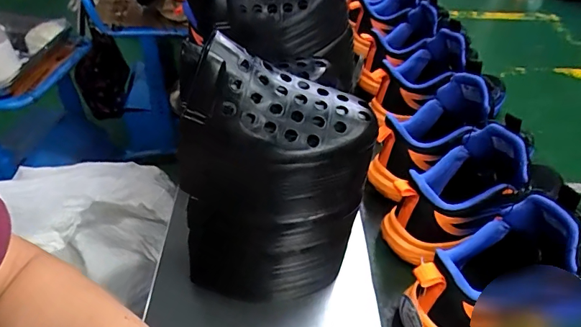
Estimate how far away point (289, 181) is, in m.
0.333
